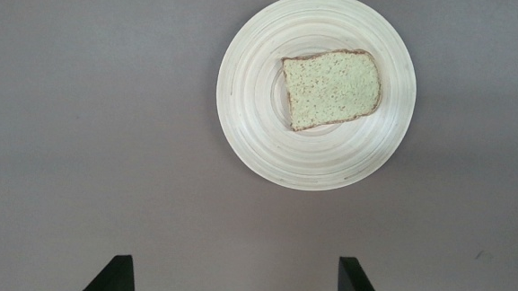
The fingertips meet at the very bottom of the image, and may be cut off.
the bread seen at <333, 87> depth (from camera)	53.8 cm.
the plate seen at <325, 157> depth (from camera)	57.1 cm.
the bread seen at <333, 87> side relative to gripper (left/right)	Right.
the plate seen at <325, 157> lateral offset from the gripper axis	Right: 12.0 cm.
